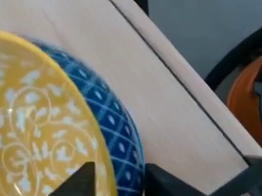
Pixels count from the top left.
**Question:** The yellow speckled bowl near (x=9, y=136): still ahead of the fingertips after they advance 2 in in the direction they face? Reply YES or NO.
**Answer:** YES

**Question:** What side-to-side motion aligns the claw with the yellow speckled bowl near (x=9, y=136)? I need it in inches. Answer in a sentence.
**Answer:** That's 2.7 in to the left.

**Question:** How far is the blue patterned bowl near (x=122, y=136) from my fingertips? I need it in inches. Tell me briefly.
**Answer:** 0.7 in from the fingertips.

